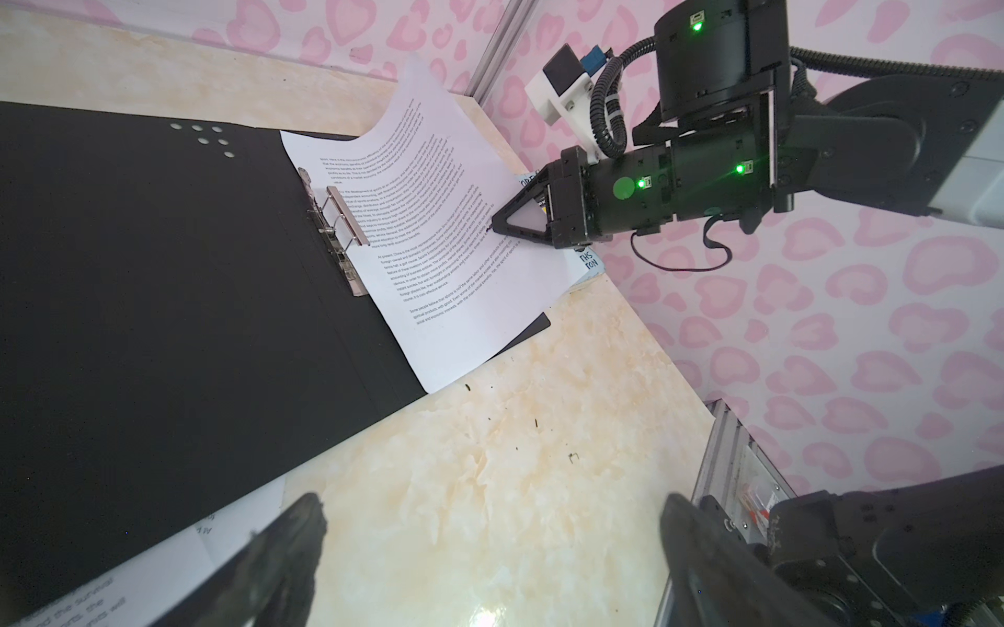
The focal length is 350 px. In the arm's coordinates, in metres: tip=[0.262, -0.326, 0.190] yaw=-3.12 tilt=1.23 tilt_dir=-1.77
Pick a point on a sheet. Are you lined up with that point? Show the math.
Sheet: at (461, 283)
Going straight down, the gripper lands at: (327, 580)
Offset right in the picture ≈ 0.064 m
Offset up in the picture ≈ 0.240 m
Picture right, in the arm's axes = (cos(yaw), sin(yaw)) = (cos(-3.12), sin(-3.12)) = (-1.000, -0.022)
Picture up, in the arm's axes = (-sin(yaw), cos(yaw)) = (0.022, -1.000)
Move = offset right × picture right + offset up × picture up = 0.064 × (-1.000, -0.022) + 0.240 × (0.022, -1.000) = (-0.059, -0.241) m
Goal = tip + move = (0.262, -0.326) + (-0.059, -0.241) = (0.203, -0.567) m
Length of the move = √((-0.059)² + (-0.241)²) = 0.248 m
Lined up (within 0.02 m)? 0.248 ≥ 0.02, so no
